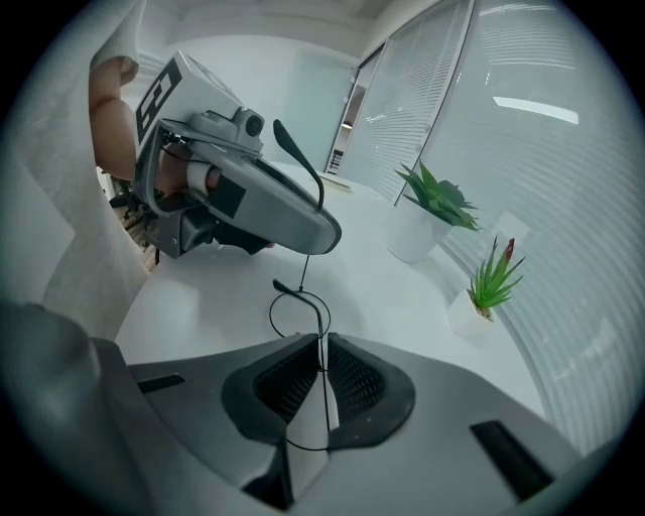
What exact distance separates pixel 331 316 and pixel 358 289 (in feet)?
0.178

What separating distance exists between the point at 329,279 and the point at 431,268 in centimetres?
23.8

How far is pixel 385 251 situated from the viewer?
26.8 cm

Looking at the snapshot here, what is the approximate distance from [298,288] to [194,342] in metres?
0.106

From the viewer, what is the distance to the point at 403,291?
19.6 cm

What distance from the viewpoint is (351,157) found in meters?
1.224

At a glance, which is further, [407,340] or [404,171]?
[404,171]

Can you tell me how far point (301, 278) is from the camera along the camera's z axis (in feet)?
0.551

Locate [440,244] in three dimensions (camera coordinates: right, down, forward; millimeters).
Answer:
(386, -47, 425)

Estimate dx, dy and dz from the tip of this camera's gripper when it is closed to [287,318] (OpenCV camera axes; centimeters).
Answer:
(-2.4, 0.0, 2.1)

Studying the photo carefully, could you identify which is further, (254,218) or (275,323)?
(275,323)

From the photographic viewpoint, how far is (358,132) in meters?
1.124

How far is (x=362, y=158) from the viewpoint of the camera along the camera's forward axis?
1.017 m

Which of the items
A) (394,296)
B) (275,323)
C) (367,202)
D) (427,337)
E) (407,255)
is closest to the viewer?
(275,323)

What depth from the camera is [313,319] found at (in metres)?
0.134

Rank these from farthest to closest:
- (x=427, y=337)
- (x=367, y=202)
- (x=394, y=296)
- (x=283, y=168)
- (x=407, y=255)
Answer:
(x=283, y=168), (x=367, y=202), (x=407, y=255), (x=394, y=296), (x=427, y=337)

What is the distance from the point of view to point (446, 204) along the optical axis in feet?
0.508

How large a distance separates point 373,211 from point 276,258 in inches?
14.84

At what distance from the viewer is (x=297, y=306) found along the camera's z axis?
140 mm

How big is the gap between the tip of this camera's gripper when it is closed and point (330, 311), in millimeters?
41

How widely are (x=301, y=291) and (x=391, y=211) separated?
0.531 metres

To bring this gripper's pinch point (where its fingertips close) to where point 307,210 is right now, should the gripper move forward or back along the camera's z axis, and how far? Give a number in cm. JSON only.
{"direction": "back", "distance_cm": 2.2}

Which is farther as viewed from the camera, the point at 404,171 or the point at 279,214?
the point at 404,171

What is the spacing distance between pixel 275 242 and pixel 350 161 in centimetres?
146.7

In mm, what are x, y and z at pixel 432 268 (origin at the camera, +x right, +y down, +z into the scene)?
(228, 20, 276)

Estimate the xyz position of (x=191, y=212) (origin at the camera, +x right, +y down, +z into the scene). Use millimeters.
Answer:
(-107, -38, 100)

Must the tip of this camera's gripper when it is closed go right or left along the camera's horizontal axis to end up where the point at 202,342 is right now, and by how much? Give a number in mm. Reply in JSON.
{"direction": "left", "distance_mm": 85}
